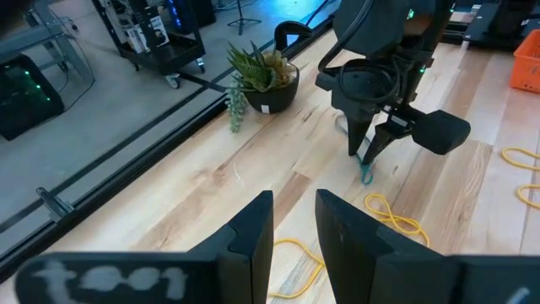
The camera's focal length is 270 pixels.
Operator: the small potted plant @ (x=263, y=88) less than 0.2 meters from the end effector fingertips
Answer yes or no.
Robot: No.
